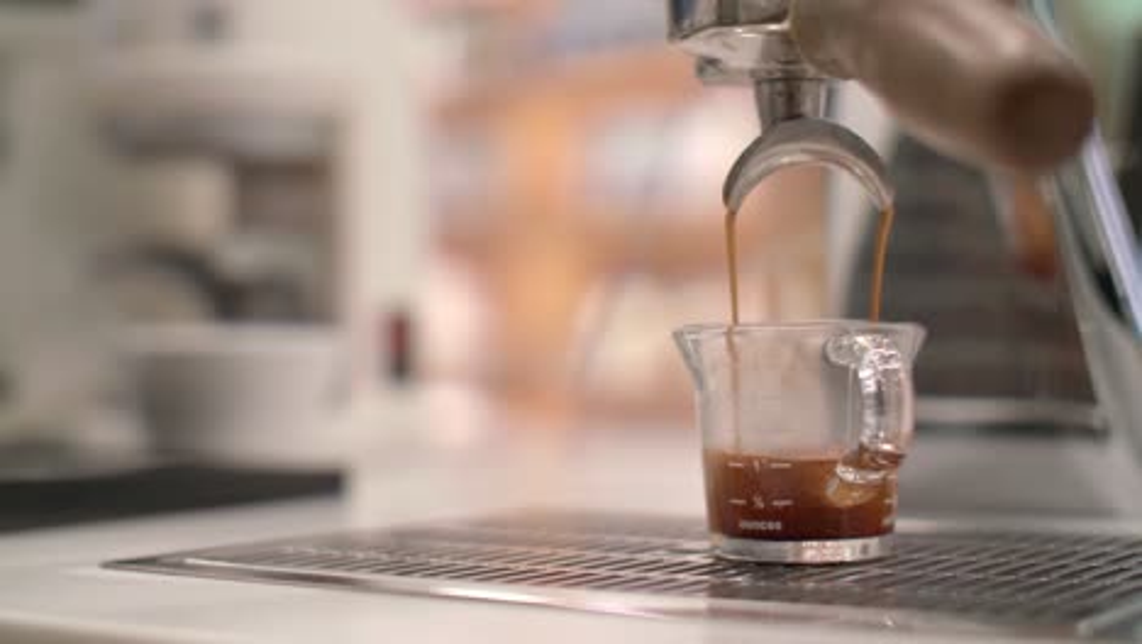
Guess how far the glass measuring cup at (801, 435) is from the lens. 27.9 inches
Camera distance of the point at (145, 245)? 54.4 inches
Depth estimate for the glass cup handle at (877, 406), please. 27.5 inches
